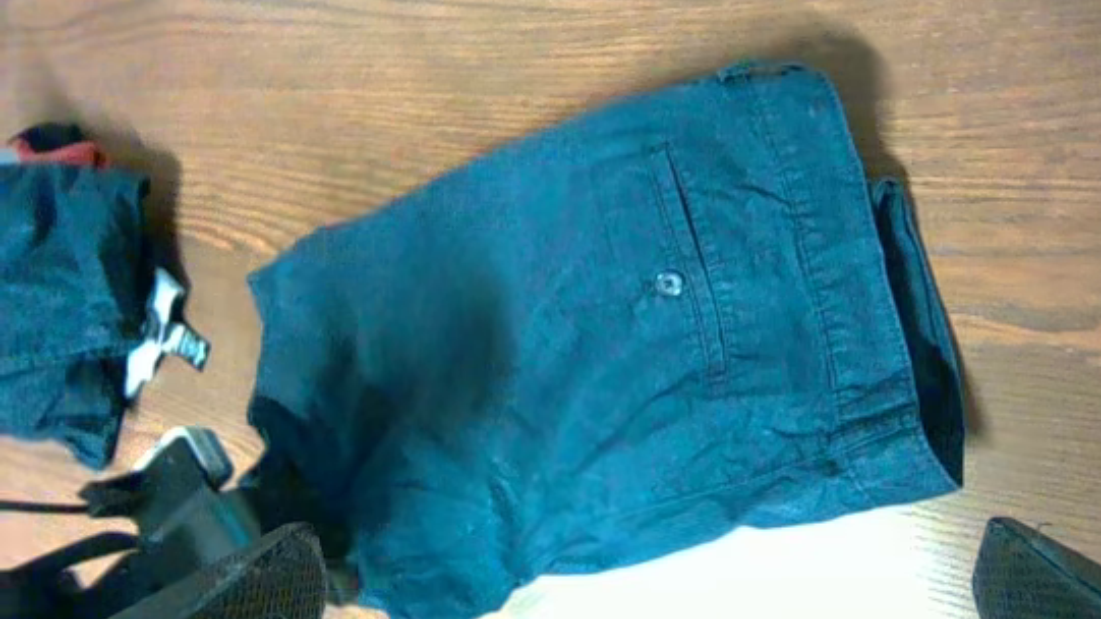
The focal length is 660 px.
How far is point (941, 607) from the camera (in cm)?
34.8
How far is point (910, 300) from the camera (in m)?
0.345
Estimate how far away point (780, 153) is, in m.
0.351
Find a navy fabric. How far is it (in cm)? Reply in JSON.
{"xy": [607, 355], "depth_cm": 39.1}
